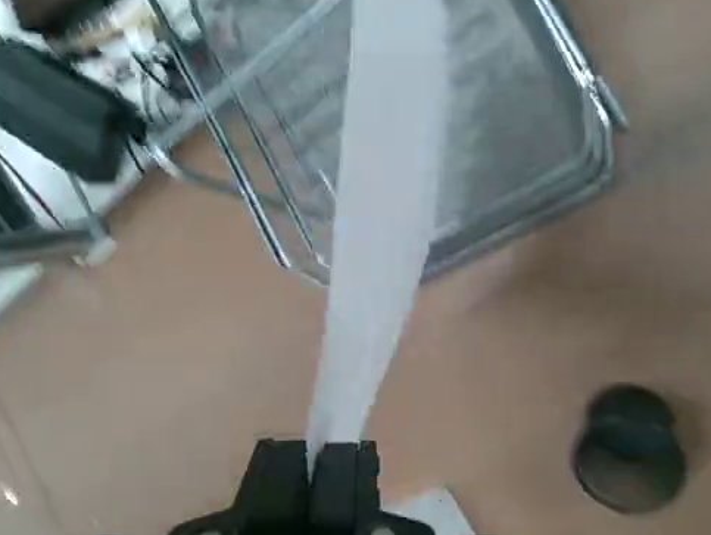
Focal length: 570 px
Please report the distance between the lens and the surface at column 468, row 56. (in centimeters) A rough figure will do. 44 cm, roughly.
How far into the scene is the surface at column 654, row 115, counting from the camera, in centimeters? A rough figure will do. 52 cm, roughly.
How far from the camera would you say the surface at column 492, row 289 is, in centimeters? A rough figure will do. The camera is 61 cm from the surface at column 492, row 289.
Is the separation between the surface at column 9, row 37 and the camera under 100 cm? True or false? true
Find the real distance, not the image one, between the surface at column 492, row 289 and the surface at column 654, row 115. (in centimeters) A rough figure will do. 22 cm
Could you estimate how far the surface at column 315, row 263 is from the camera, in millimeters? It's 524 mm away.
